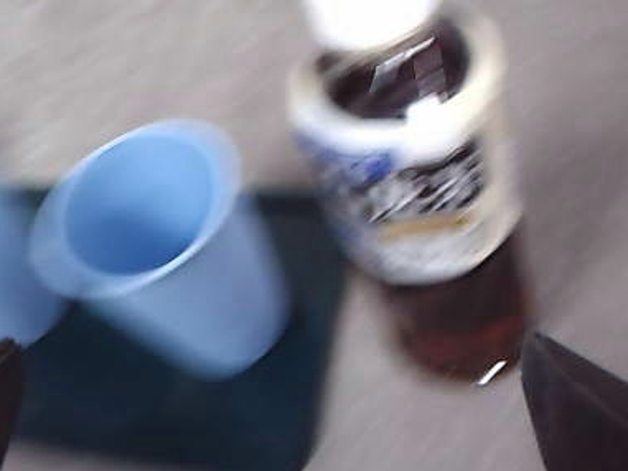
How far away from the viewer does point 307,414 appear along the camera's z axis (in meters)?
0.345

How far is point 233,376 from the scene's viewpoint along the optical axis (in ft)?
1.200

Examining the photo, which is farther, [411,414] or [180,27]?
[180,27]

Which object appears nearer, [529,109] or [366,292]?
[366,292]

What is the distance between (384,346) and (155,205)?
0.128m

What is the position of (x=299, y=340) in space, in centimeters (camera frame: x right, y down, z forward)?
(-0.7, 5.1, 36.7)

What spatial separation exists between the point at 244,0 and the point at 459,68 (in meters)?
0.367

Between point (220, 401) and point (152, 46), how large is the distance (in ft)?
0.944

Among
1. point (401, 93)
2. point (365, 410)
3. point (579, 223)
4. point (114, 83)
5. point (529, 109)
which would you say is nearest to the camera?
point (401, 93)

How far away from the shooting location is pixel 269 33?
50.9 centimetres

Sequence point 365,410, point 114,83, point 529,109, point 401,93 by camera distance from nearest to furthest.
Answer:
1. point 401,93
2. point 365,410
3. point 529,109
4. point 114,83

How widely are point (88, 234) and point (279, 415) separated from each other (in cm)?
12.0

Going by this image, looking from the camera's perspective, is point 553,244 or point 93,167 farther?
point 553,244

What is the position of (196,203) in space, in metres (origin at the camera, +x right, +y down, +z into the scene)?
(-0.055, -0.015, 0.348)

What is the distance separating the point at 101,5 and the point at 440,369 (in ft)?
1.353

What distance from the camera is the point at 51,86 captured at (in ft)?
1.759

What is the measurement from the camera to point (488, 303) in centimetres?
28.7

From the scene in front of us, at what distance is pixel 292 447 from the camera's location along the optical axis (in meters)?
0.338

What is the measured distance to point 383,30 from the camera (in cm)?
19.2

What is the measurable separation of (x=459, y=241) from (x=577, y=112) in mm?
198

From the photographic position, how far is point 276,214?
1.369ft

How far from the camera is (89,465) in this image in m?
0.363

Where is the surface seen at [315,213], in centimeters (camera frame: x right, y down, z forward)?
(0.1, -1.2, 41.0)
